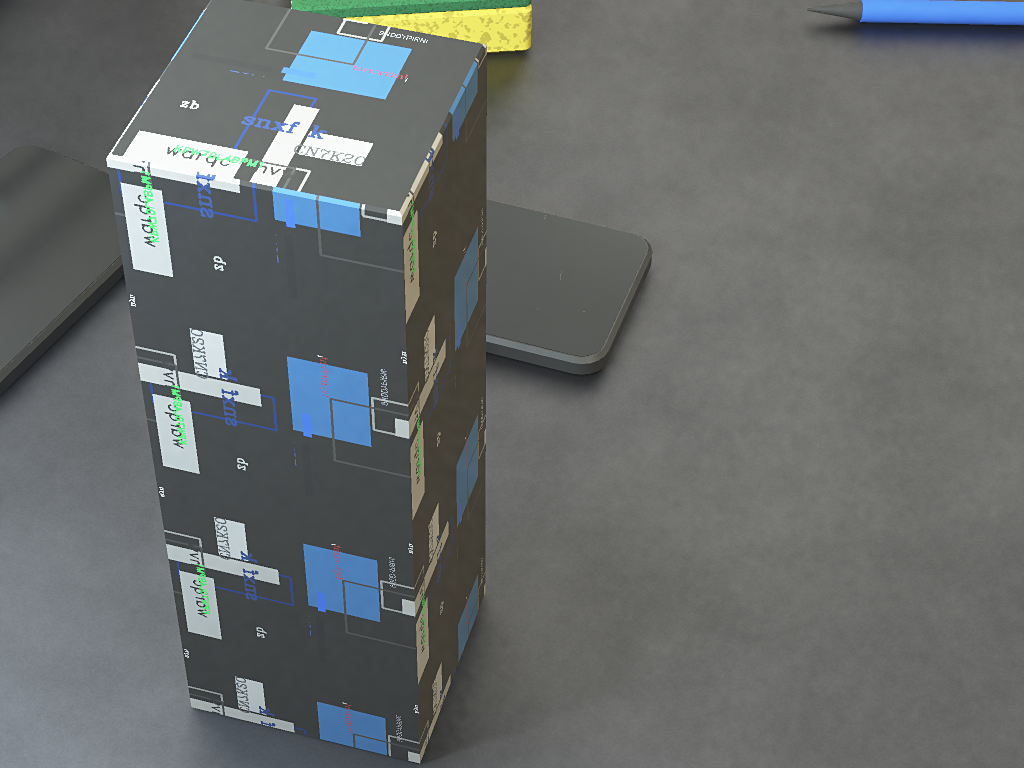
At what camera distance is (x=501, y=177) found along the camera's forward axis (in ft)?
2.664

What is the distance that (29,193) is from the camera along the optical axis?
0.790 metres

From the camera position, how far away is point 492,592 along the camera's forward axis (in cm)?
67.3

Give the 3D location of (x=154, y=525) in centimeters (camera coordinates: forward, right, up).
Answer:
(69.0, -11.2, -4.5)

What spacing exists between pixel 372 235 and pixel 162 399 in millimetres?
90

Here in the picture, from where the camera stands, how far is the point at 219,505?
1.871ft

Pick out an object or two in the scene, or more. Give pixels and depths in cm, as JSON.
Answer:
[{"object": "box", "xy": [314, 362], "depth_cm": 52.2}]

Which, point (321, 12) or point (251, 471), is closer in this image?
point (251, 471)

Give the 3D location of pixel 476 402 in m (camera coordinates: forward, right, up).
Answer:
(0.600, -0.010, -0.005)

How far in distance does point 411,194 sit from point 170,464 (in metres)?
0.120

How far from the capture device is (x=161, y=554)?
682 millimetres

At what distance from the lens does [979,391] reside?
73.6 cm

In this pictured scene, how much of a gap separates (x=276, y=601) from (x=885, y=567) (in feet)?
0.658

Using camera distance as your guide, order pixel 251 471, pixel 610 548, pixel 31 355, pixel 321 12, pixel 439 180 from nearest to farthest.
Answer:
1. pixel 439 180
2. pixel 251 471
3. pixel 610 548
4. pixel 31 355
5. pixel 321 12

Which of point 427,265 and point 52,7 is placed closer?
point 427,265

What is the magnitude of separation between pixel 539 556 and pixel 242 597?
0.120 metres

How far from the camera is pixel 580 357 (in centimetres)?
73.4

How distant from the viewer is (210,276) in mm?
511
